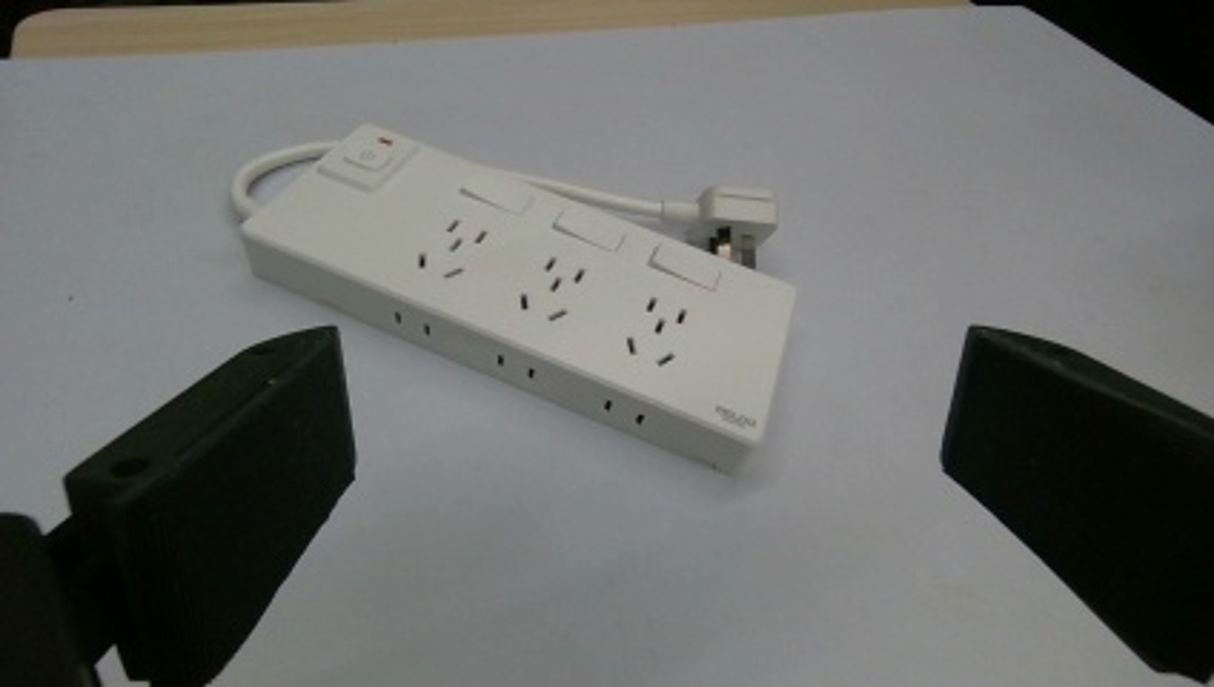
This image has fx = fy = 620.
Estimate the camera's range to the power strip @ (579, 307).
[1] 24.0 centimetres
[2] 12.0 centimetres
1

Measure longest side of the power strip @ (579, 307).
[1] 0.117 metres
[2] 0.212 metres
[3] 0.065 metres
2

